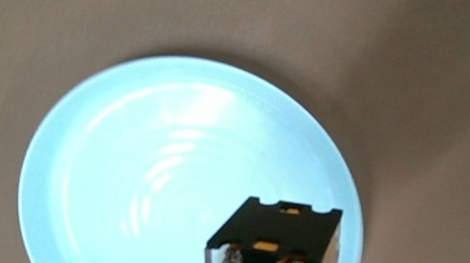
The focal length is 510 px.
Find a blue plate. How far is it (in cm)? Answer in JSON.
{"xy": [142, 161], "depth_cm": 26.9}
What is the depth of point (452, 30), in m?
0.245
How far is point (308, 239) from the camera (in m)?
0.127
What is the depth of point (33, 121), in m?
0.270
